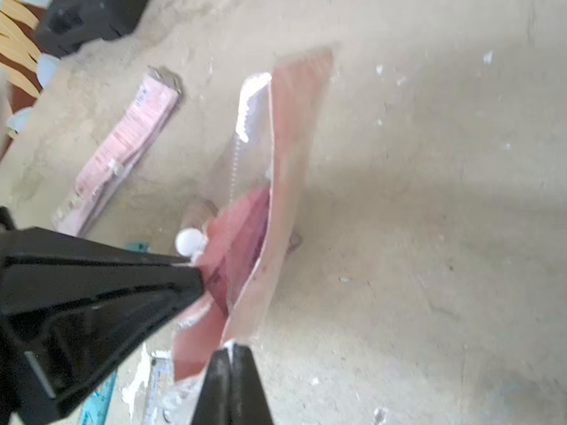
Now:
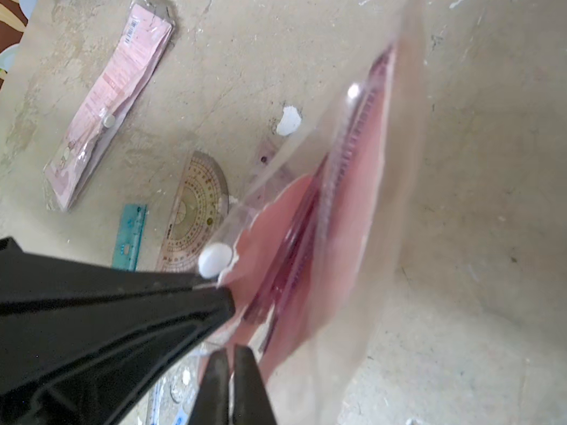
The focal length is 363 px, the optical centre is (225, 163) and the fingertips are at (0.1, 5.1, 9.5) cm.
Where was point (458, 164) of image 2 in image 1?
[407, 197]
